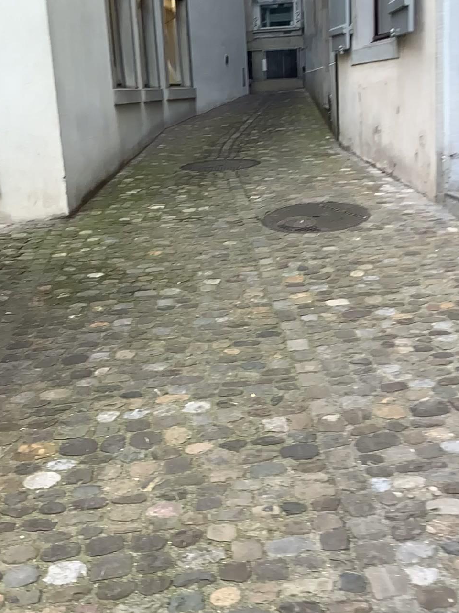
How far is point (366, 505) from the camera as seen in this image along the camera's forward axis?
2204mm

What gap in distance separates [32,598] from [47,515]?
1.08ft

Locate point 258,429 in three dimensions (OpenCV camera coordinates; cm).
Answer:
(10, 42, 263)

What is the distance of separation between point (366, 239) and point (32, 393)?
2.26 m

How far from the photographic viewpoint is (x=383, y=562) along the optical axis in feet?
6.53

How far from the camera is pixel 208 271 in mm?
4168

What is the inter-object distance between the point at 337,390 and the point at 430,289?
3.51 ft

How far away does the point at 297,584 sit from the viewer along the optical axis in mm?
1947

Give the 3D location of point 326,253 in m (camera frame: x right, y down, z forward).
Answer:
(0.55, -0.30, 4.28)

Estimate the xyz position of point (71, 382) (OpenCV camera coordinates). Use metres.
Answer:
(-0.62, 0.30, 3.06)

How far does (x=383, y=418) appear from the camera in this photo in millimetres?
2617

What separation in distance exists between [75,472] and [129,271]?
76.4 inches

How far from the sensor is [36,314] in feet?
12.4

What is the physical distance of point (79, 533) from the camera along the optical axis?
2183mm

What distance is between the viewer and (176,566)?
204 centimetres

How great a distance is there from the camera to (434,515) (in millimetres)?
2133
